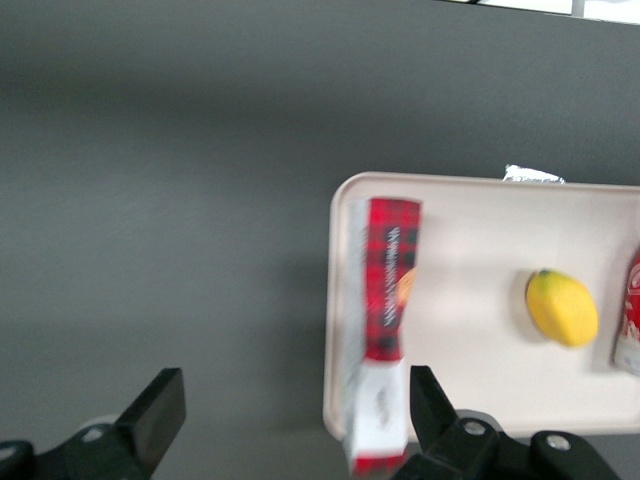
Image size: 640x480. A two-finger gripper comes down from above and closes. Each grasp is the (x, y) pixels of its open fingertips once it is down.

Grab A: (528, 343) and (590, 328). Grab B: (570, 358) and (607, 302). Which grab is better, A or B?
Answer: A

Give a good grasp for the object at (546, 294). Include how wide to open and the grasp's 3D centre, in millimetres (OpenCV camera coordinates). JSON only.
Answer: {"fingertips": [[538, 343], [579, 275]], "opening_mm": 80, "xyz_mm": [240, 65, 391]}

